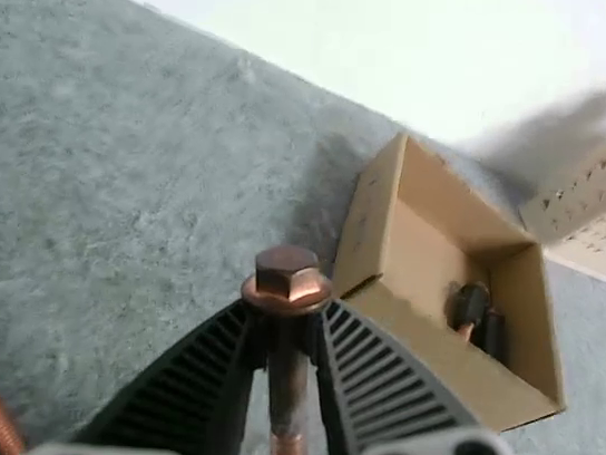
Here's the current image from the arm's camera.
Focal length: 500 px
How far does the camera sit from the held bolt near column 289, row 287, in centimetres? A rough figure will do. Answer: 11 centimetres
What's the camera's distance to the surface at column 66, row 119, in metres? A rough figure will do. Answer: 0.27 metres
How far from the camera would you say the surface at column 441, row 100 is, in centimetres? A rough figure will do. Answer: 48 centimetres
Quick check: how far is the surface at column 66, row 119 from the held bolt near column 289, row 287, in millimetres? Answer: 207 millimetres
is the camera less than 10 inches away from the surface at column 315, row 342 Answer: Yes
